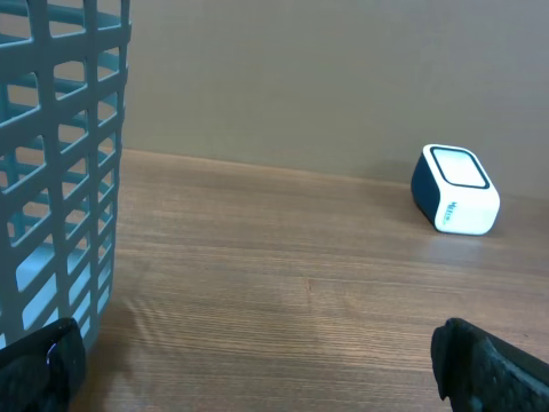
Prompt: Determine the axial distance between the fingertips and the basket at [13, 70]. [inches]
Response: 1.8 inches

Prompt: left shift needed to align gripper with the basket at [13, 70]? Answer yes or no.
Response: Yes

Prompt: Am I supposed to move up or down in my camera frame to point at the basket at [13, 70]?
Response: Up

